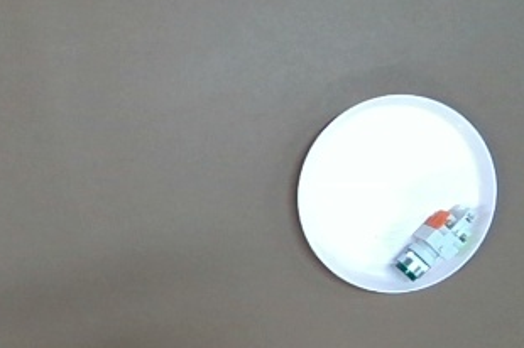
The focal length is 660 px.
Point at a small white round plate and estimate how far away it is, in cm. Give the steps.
Location: (398, 159)
Opposite edges: (298, 194), (496, 194)
Apparent size = 496 − 298 = 198 px
Actual size ≈ 18.5 cm
Distance = focal length × actual size / apparent size = 660 × 18.5 / 198 = 61.7 cm
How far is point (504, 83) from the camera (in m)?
0.607
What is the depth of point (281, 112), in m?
0.615
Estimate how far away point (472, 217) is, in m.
0.601
